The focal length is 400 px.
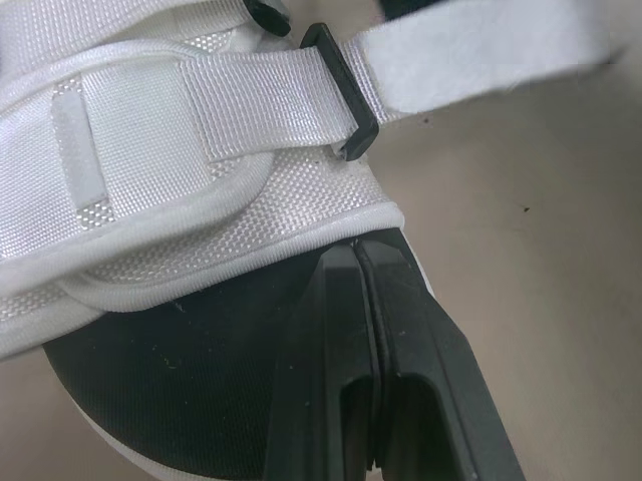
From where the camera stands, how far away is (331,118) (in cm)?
9.5

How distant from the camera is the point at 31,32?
97 mm

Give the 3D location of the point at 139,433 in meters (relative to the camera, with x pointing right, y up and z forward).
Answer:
(-0.042, -0.045, 0.091)

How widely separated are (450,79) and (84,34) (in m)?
0.089

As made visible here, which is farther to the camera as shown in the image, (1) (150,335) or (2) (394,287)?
(1) (150,335)

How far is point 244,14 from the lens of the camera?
102mm

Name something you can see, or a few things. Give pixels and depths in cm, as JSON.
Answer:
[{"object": "sandal", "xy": [151, 180], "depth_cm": 8.6}]

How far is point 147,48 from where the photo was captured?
93mm

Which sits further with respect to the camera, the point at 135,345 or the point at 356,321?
the point at 135,345

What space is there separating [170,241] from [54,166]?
0.031 meters

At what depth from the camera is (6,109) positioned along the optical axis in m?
0.095

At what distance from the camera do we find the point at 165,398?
91 millimetres

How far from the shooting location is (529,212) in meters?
0.174

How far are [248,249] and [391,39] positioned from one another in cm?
6.1

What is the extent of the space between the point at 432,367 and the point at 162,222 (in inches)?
2.44

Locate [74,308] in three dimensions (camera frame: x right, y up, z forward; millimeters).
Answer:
(-59, -16, 93)

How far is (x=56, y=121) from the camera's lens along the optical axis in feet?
0.297
